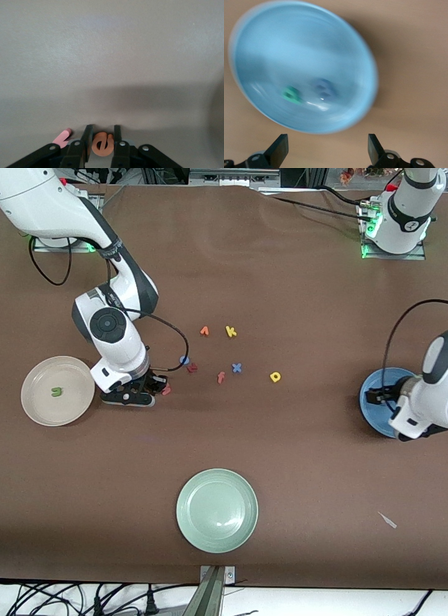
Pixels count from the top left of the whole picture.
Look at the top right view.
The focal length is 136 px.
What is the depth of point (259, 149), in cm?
33.1
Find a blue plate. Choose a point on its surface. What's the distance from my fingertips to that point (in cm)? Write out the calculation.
Where the fingertips would meet: at (328, 136), depth ≈ 16.4 cm
Blue plate: at (266, 45), depth ≈ 18.7 cm
Ahead = object depth − fingertip depth = 18.7 − 16.4 = 2.3 cm
Right of the fingertips ≈ -8.8 cm
Down from the fingertips ≈ -11.8 cm
Total distance = √(ahead² + right² + down²) = √(2.3² + (-8.8)² + (-11.8)²) = 14.9 cm
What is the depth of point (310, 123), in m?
0.24
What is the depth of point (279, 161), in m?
0.13
